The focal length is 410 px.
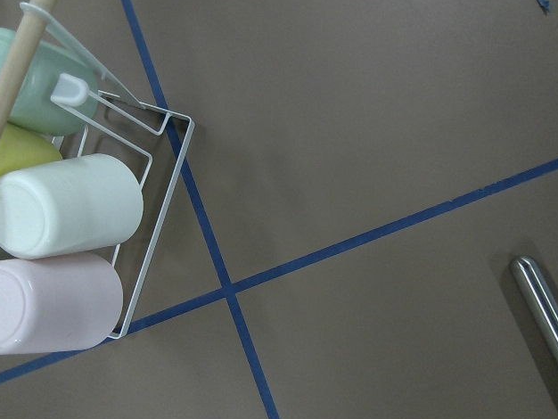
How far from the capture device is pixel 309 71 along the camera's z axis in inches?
17.03

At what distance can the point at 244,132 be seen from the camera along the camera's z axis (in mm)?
429

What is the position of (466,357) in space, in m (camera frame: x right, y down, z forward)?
(0.177, 0.140, 0.391)

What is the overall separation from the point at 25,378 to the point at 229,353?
0.680ft

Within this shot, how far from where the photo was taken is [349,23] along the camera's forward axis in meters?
0.437

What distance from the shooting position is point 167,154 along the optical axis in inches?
16.92

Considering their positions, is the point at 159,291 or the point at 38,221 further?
the point at 159,291

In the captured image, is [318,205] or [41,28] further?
[318,205]

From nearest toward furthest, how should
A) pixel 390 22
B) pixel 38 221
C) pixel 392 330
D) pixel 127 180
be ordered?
1. pixel 38 221
2. pixel 127 180
3. pixel 392 330
4. pixel 390 22

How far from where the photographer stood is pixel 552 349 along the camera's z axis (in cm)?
37.9

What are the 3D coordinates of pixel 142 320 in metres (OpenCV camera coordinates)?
(-0.136, 0.110, 0.412)

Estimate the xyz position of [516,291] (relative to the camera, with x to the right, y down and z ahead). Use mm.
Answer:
(227, 79, 395)

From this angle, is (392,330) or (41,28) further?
(392,330)

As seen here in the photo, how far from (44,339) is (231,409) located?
0.655 ft

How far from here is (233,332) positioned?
1.330 ft

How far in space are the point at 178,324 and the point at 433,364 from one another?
248mm

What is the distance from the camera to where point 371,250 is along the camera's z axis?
16.04 inches

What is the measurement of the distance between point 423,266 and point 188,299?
0.765 ft

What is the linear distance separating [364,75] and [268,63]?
0.100 m

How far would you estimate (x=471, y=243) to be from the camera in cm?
40.3

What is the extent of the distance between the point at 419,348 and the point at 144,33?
42.9cm

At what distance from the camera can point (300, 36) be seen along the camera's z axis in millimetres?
438

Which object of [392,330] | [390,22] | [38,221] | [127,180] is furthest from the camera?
[390,22]
